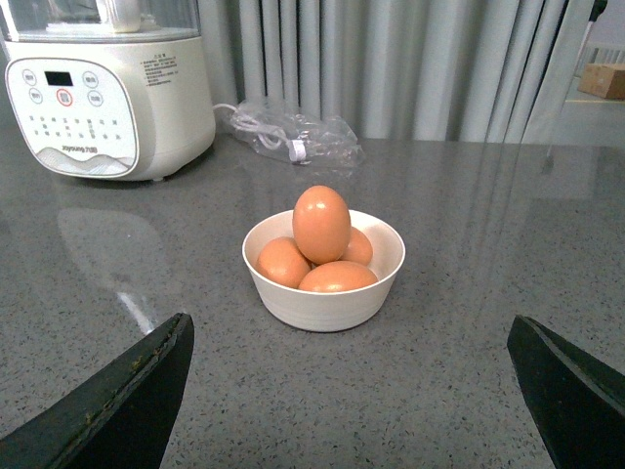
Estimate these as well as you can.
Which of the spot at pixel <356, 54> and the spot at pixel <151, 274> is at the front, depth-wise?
spot at pixel <151, 274>
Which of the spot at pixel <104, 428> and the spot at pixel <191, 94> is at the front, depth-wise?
spot at pixel <104, 428>
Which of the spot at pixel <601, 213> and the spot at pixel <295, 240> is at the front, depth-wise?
spot at pixel <295, 240>
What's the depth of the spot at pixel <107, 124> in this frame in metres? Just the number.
0.429
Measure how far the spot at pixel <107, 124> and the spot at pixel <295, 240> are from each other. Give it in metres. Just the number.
0.289
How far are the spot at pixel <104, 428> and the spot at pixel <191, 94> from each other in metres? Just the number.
0.492
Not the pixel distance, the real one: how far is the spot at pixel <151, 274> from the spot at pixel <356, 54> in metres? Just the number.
0.501
